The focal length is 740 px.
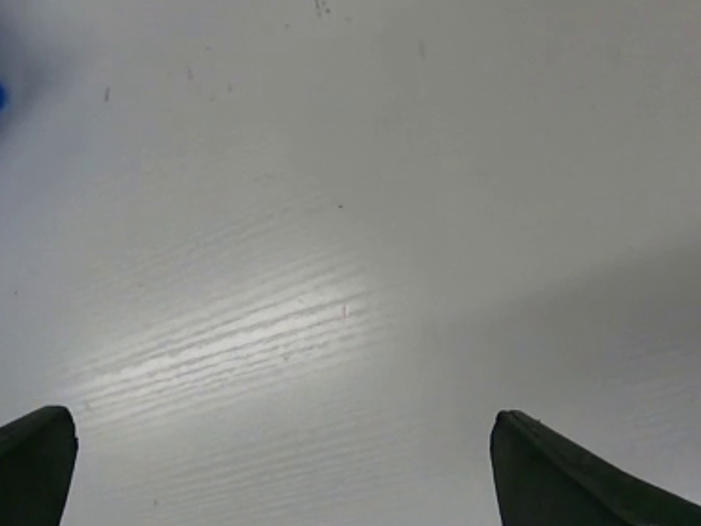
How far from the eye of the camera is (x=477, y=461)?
332 millimetres

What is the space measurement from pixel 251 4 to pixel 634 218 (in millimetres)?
202

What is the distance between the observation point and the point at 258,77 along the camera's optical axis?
35.8 centimetres

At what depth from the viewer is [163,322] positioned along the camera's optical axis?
0.366 m

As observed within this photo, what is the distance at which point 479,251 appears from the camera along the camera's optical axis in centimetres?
33.4

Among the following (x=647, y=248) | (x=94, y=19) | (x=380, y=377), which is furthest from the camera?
(x=94, y=19)

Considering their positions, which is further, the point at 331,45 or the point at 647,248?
the point at 331,45

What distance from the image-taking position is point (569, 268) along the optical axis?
0.326 m

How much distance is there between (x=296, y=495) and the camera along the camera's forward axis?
1.145 ft

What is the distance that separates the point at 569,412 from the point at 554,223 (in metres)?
0.083

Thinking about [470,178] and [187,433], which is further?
[187,433]

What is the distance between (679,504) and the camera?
0.309ft

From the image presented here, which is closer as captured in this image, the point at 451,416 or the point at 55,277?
the point at 451,416

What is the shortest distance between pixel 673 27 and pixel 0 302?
350mm

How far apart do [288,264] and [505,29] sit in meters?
0.143

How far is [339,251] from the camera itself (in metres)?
0.348

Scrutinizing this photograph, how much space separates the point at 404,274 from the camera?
341 mm

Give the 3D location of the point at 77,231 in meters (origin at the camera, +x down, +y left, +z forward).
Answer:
(-0.016, 0.142, 0.377)

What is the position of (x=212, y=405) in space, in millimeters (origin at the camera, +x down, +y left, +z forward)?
(71, 69, 359)

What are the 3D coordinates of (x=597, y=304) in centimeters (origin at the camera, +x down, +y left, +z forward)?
(1.8, -10.6, 32.4)

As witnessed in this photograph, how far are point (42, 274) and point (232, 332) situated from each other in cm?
11.2

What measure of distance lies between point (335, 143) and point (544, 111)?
94 millimetres

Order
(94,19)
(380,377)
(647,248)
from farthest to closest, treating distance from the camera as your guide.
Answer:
(94,19) > (380,377) > (647,248)
